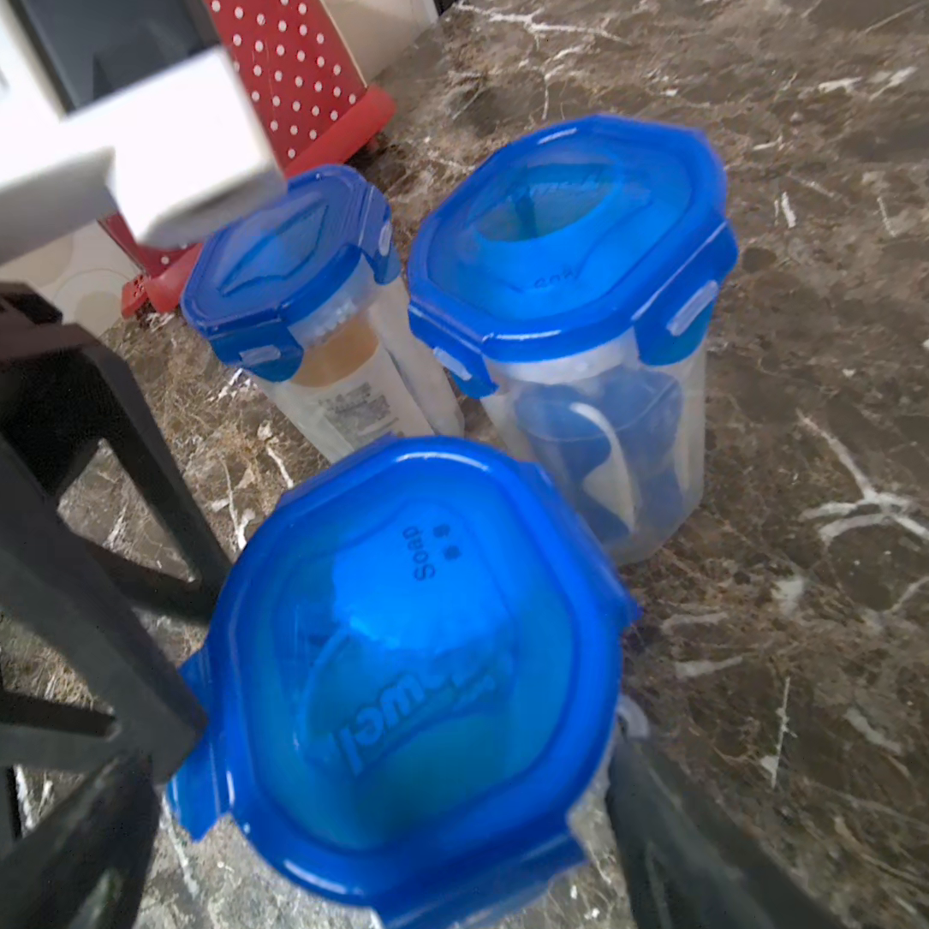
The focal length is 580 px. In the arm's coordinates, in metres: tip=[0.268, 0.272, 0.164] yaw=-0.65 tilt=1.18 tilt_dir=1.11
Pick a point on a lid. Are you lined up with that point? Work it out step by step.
Lid: pixel (403, 671)
Spot straight below the gripper: (399, 780)
Gap right in the image: about 0.001 m
Gap up in the image: about 0.017 m
Image right, in the arm's axes = (cos(yaw), sin(yaw)) = (cos(-0.65), sin(-0.65)) = (0.796, -0.605)
Image up, in the arm's axes = (-sin(yaw), cos(yaw)) = (0.605, 0.796)
Move = gap right * image right + gap up * image up = 0.001 * (0.796, -0.605) + 0.017 * (0.605, 0.796) = (0.011, 0.013) m
New position = tip + move = (0.268, 0.272) + (0.011, 0.013) = (0.279, 0.285) m
Length of the move = sqrt(0.011^2 + 0.013^2) = 0.017 m
Lined up (within 0.02 m)? 0.017 < 0.02, so yes
